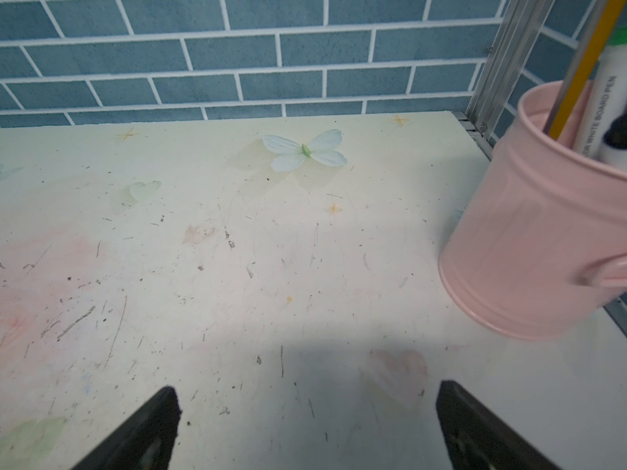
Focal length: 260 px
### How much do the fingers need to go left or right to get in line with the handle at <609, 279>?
Looks like 13.7 centimetres right.

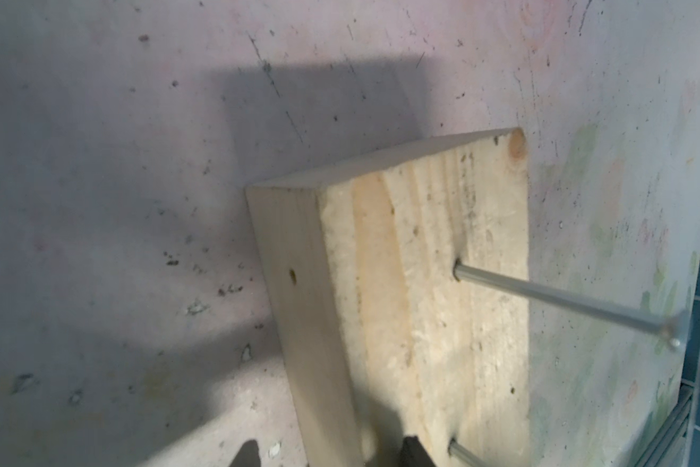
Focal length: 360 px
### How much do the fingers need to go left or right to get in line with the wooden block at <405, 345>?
Looks like 1.9 centimetres right.

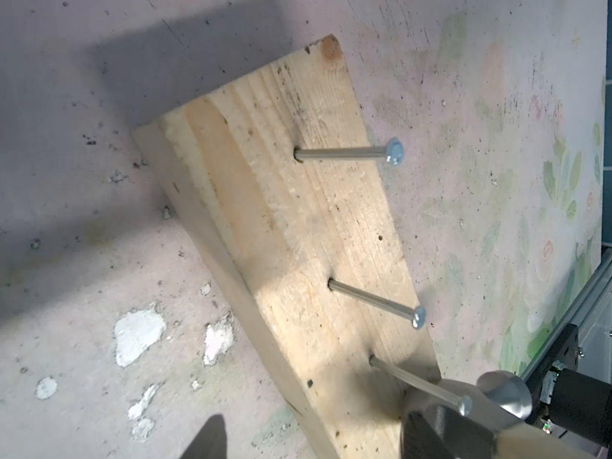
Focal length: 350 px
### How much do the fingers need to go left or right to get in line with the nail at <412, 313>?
Looks like 3.2 centimetres right.

